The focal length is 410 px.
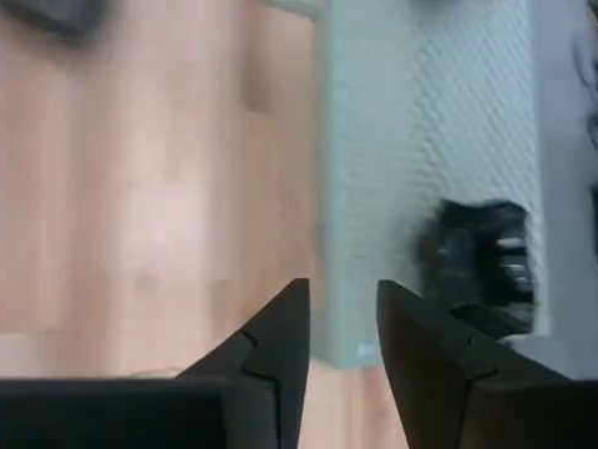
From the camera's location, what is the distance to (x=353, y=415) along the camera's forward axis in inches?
15.44

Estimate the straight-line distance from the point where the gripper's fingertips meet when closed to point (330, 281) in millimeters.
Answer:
127

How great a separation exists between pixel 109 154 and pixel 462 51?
0.929 ft

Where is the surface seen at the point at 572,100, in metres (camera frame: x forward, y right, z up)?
(2.381, 1.644, 0.744)

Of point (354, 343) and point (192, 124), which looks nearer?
point (354, 343)

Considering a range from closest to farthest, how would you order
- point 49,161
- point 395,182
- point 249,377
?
point 249,377 → point 395,182 → point 49,161

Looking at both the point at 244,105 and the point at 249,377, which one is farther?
the point at 244,105

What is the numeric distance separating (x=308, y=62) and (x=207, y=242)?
0.209 meters

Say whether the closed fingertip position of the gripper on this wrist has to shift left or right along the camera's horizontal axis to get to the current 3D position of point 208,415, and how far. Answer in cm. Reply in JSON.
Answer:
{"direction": "left", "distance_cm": 2.0}

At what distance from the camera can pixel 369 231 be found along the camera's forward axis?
247 mm

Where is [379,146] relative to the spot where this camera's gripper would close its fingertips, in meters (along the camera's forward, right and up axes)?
(0.149, 0.039, 0.069)

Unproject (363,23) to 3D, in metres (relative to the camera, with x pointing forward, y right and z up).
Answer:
(0.264, 0.042, 0.132)

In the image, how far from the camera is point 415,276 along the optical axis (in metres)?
0.263

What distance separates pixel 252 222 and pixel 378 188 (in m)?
0.140

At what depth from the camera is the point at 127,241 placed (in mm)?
305

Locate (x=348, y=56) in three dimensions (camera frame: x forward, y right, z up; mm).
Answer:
(254, 31, 106)

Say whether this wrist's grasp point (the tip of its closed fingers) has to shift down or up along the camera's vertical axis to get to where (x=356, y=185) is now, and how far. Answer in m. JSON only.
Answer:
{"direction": "up", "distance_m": 0.043}

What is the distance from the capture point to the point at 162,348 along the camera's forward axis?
1.017 ft

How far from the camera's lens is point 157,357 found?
30.7 centimetres

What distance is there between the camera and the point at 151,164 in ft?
1.049

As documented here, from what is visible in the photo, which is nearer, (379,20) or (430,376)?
(430,376)

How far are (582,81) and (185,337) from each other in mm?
2992

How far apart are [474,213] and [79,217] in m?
0.277

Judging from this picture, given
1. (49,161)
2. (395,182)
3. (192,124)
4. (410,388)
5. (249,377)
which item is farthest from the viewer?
(192,124)

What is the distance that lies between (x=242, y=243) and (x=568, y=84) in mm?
2766

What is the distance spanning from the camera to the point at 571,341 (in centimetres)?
213.2

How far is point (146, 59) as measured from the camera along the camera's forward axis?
32.6 cm
